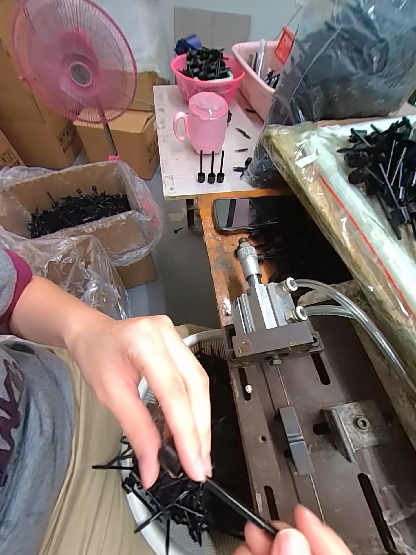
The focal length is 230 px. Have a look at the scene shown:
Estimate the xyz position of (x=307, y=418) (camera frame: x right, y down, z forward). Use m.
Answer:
(0.101, 0.143, 0.236)

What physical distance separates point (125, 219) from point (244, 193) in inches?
19.33

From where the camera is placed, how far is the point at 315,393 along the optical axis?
24.4cm

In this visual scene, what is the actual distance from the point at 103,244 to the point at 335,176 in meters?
0.731

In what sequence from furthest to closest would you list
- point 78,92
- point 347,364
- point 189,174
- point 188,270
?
point 188,270 > point 78,92 > point 189,174 > point 347,364

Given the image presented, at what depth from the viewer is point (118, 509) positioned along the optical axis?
1.126ft

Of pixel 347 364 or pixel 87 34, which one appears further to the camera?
pixel 87 34

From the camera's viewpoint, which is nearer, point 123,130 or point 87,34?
point 87,34

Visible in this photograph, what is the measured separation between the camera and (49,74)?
2.503 ft

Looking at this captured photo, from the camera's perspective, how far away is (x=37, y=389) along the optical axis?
0.960 feet

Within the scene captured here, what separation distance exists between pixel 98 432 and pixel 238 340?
12.46 inches

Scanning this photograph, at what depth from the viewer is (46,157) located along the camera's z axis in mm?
1477

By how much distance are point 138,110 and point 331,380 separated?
1638 mm

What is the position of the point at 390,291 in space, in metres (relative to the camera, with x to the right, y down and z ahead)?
(0.150, 0.011, 0.191)

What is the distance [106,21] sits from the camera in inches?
26.72

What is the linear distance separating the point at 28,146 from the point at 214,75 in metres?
1.435

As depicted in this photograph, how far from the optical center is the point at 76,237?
711 mm

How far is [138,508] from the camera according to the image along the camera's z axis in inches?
13.99

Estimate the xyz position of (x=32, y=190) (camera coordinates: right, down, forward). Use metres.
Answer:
(-0.683, -0.339, 0.903)

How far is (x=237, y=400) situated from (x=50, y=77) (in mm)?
1095

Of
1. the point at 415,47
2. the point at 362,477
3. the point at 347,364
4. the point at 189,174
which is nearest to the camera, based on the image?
the point at 362,477

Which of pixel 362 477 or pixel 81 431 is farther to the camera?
pixel 81 431

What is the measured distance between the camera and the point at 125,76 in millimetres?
860
